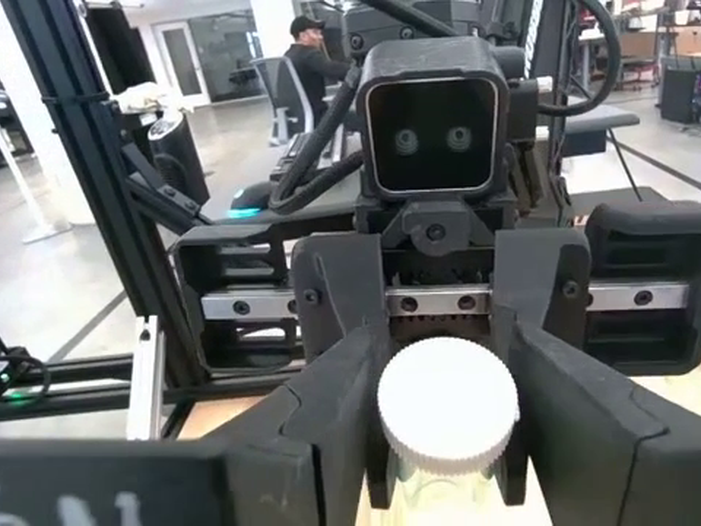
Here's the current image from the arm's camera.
From the end effector fingertips to the white cap at [447, 405] it is 2.4 cm.
